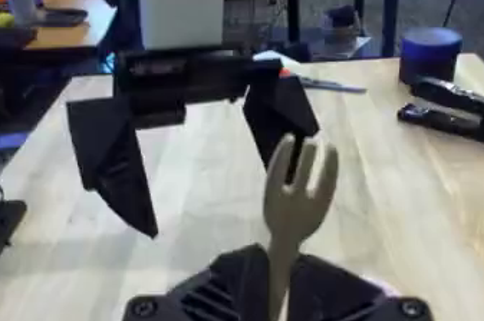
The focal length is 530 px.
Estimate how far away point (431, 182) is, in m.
0.65
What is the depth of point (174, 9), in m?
0.36
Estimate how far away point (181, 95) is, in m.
0.40
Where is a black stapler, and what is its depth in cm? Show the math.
Position in the image: (460, 112)
Endpoints: (460, 135), (472, 92)
Size in the image = sqrt((472 - 460)**2 + (135 - 92)**2) = 45 px
True size ~ 5.9 cm
Depth = focal length * true size / size in the image = 530 * 5.9 / 45 = 69.5 cm
